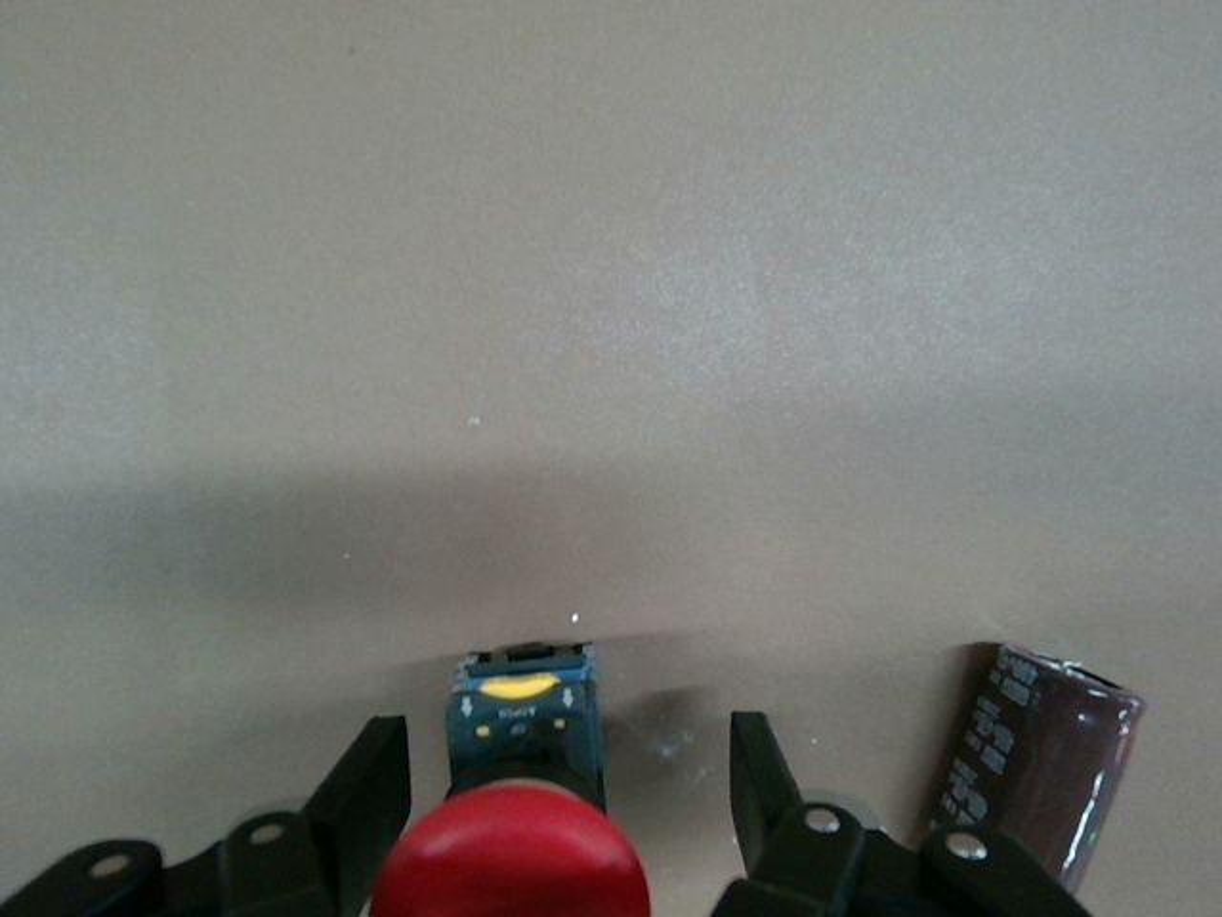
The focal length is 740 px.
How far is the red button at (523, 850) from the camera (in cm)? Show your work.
Physical size ≈ 3.4 cm
Edge pixels: (394, 850), (632, 850)
Apparent size = 632 − 394 = 238 px
Distance from the camera = focal length × physical size / apparent size = 740 × 3.4 / 238 = 10.6 cm
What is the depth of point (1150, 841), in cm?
18.8
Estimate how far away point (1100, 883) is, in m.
0.189
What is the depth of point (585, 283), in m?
0.167
